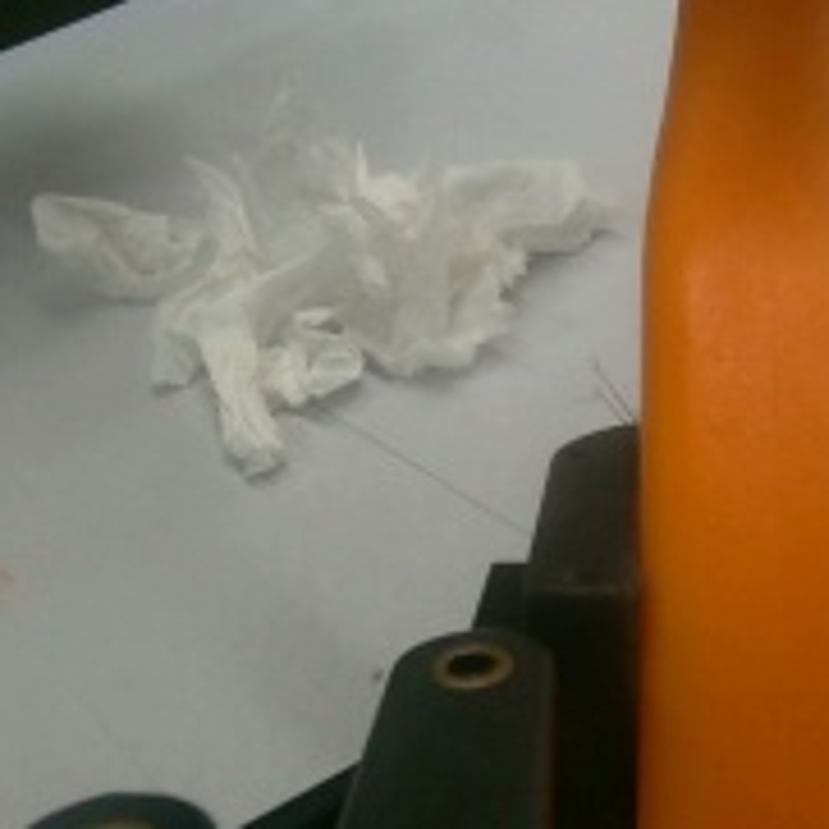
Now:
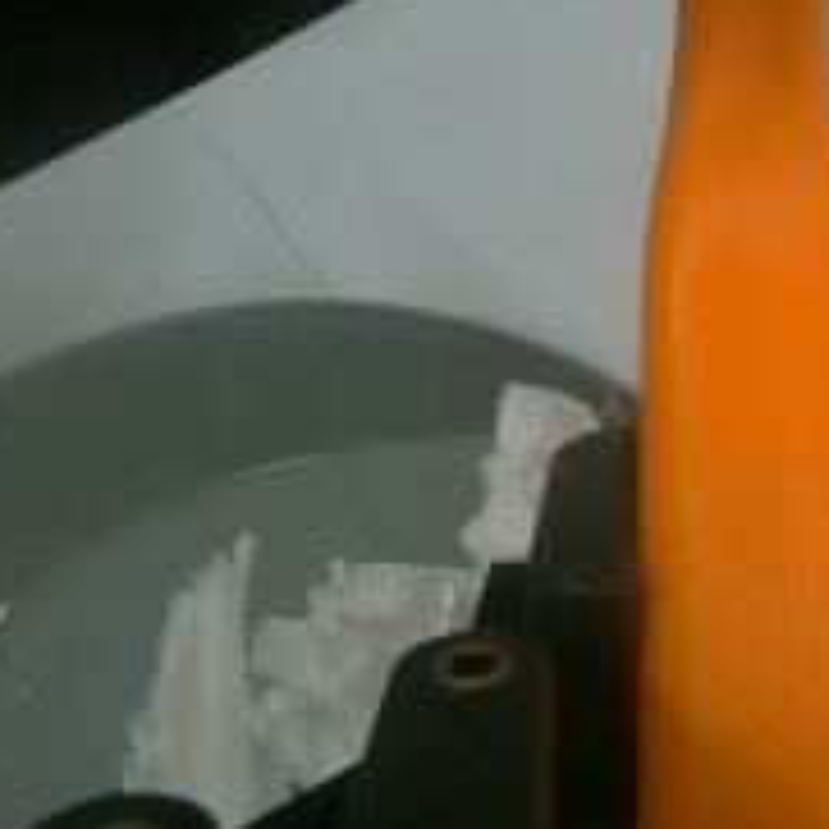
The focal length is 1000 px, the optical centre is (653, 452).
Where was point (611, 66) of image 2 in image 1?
[138, 72]
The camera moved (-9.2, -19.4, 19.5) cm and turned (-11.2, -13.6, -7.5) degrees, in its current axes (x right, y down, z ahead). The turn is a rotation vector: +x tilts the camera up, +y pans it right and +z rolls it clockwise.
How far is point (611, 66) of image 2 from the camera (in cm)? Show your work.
Same point in image 1: (138, 72)
Lens distortion: small
Without the rotation = (138, 72) rotated by (11.2, 13.6, 7.5) degrees = (440, -180)
Parallax in y = -180 - 66 = -246 px
Pixels from centre = -180 - 452 = -632 px
Depth = (focal length * move down - pixels from centre * move ahead) / parallax = (1000 * (-19.4) - (-632) * 19.5) / (-246) = (-19400 - (-12324)) / (-246) = -7076 / (-246) = 28.8 cm
